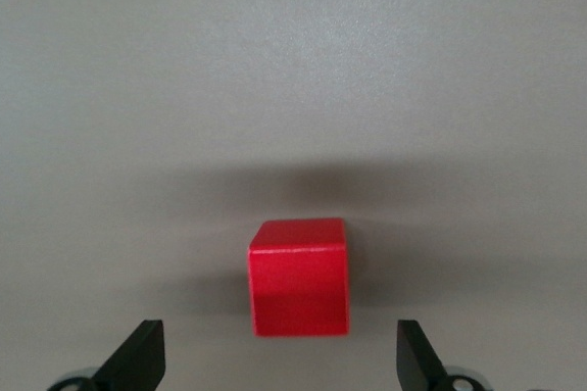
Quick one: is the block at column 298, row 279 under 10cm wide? yes
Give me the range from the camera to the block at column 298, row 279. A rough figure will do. around 8in
